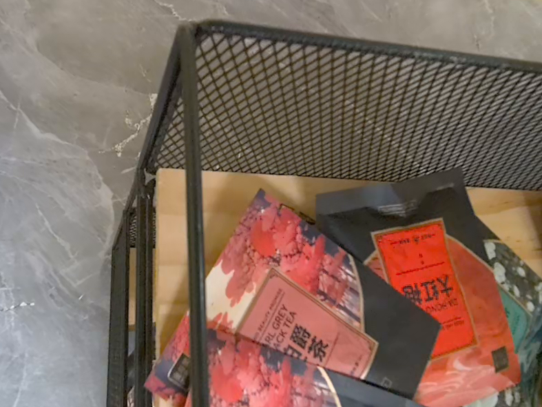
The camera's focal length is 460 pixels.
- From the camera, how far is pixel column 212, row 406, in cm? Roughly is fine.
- 16 centimeters
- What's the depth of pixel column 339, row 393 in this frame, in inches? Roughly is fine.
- 7 inches
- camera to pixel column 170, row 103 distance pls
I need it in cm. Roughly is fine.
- 15 centimeters
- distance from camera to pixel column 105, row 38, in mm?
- 367 millimeters
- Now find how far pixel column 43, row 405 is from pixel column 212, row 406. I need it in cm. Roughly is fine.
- 19 centimeters
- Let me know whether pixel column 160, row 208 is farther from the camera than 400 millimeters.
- no
